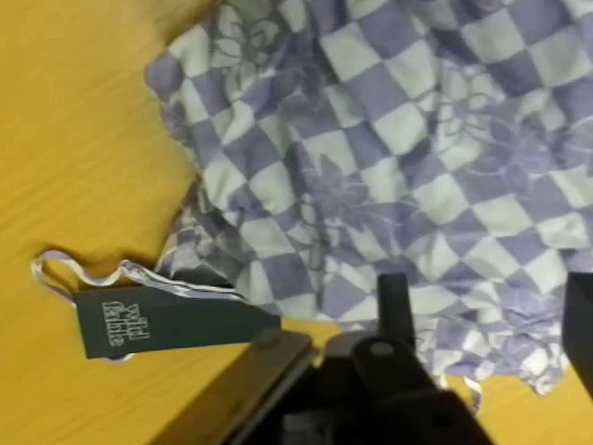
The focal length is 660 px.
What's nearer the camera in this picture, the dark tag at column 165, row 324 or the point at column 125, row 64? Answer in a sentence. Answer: Between the dark tag at column 165, row 324 and the point at column 125, row 64, the one more in the foreground is the point at column 125, row 64.
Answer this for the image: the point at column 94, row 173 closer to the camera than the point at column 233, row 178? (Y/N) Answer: N
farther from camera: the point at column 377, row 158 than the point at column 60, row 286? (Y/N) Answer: N
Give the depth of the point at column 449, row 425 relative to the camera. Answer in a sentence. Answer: The range from the camera to the point at column 449, row 425 is 9.2 cm.
